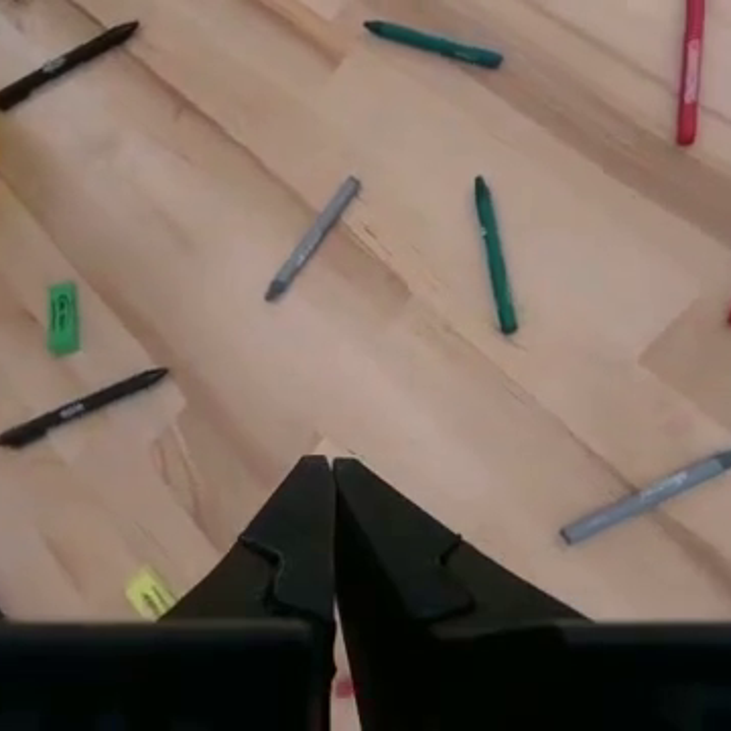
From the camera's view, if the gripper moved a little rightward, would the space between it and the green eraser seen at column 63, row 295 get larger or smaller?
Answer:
larger
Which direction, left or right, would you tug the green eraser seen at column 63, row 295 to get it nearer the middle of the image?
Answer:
right
